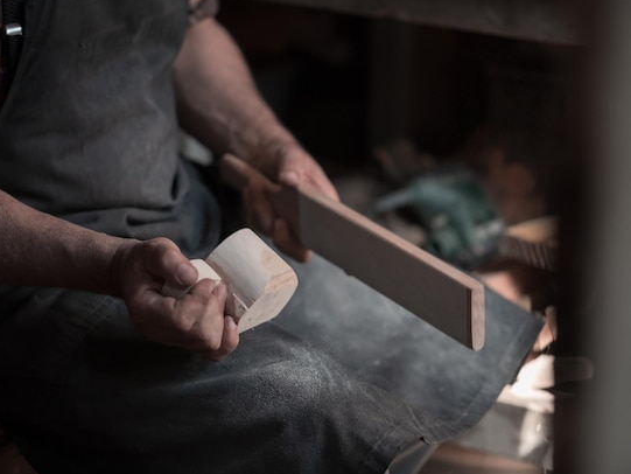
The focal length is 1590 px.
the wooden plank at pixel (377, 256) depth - 1.72 m
